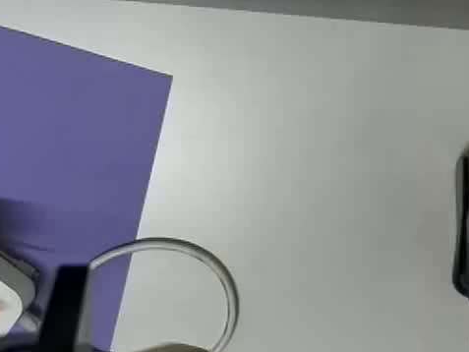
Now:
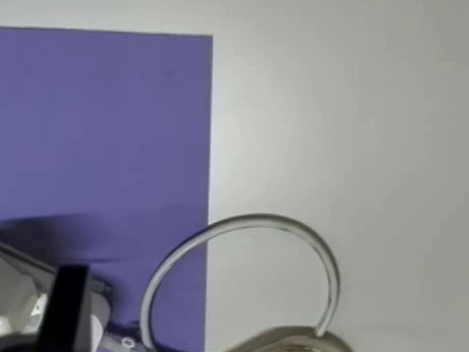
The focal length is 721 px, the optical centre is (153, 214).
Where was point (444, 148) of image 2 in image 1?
[349, 221]
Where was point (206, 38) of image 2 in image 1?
[167, 77]
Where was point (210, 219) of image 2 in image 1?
[138, 235]
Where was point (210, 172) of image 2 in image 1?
[147, 193]
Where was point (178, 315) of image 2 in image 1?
[94, 311]
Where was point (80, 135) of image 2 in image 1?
[41, 134]
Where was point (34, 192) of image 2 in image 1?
out of view
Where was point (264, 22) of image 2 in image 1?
[218, 76]
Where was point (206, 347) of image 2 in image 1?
[112, 346]
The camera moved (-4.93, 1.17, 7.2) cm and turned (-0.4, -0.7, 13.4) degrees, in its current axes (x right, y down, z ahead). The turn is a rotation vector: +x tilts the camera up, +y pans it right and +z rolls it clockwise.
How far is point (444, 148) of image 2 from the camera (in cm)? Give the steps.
Match in image 1: (349, 221)
Lens distortion: small
Without the rotation = (349, 221) rotated by (0.4, 0.7, -13.4) degrees = (354, 169)
Shift in x = 354 - 444 = -90 px
Pixels from centre = 354 - 153 = 201 px
Depth = (focal length × move right - pixels from centre × move ahead) / shift = (721 × (-4.93) - 201 × 7.2) / (-90) = (-3554.53 - 1447.2) / (-90) = -5001.73 / (-90) = 55.6 cm
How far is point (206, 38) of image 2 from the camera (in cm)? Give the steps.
Match in image 1: (167, 77)
Lens distortion: small
Without the rotation = (167, 77) rotated by (0.4, 0.7, -13.4) degrees = (143, 71)
Shift in x = 143 - 206 = -63 px
Pixels from centre = 143 - 153 = -10 px
Depth = (focal length × move right - pixels from centre × move ahead) / shift = (721 × (-4.93) - (-10) × 7.2) / (-63) = (-3554.53 - (-72)) / (-63) = -3482.53 / (-63) = 55.3 cm
